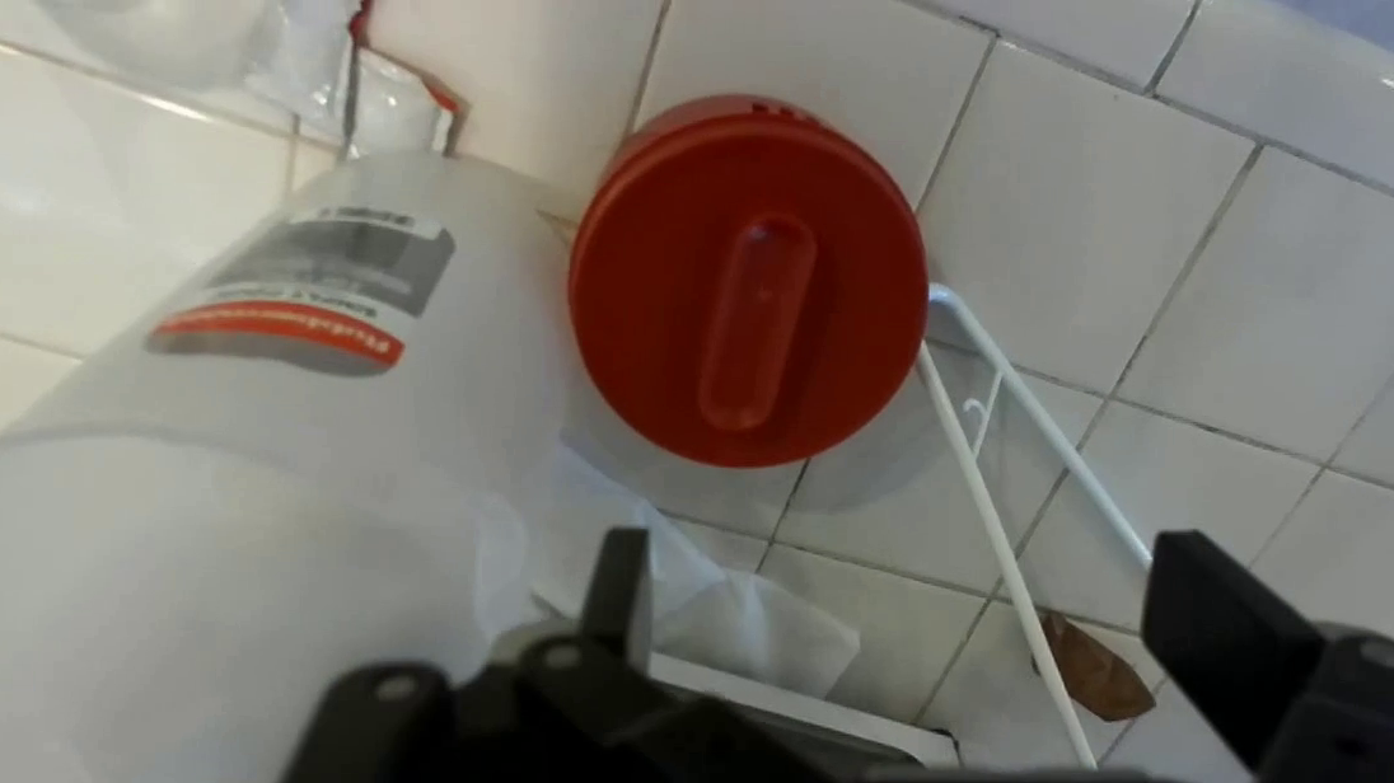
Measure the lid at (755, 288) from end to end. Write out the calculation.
Physical size: about 11.4 cm
Edge pixels: (576, 331), (923, 248)
Size in the image = sqrt((923 - 576)^2 + (331 - 248)^2) = 357 px
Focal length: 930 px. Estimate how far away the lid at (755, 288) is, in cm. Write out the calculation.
Depth = focal length * physical size / size in the image = 930 * 11.4 / 357 = 29.7 cm
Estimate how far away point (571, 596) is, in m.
0.414
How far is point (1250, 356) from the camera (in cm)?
39.0
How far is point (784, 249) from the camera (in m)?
0.290
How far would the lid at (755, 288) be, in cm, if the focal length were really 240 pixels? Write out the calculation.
Depth = focal length * physical size / size in the image = 240 * 11.4 / 357 = 7.7 cm
